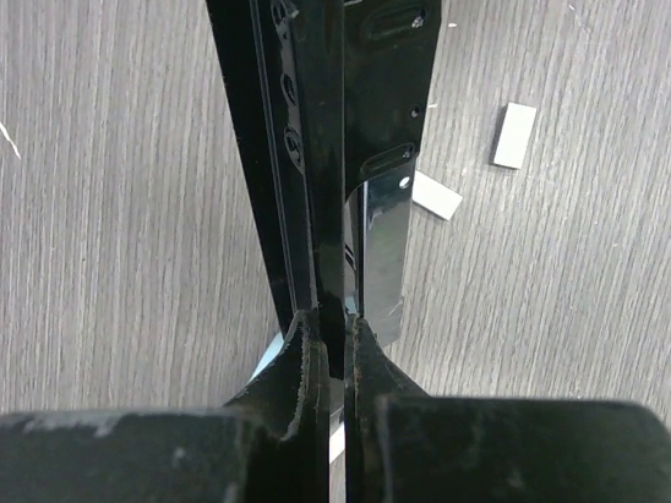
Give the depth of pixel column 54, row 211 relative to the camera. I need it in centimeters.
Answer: 23.5 cm, roughly.
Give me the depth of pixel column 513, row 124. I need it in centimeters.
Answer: Somewhere near 20.7 cm.
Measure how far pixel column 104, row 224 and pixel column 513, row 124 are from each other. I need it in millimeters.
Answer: ~195 mm
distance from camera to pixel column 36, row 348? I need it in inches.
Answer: Roughly 9.6 in.
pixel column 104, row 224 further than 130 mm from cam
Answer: yes
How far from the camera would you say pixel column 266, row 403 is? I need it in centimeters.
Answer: Somewhere near 8.0 cm.
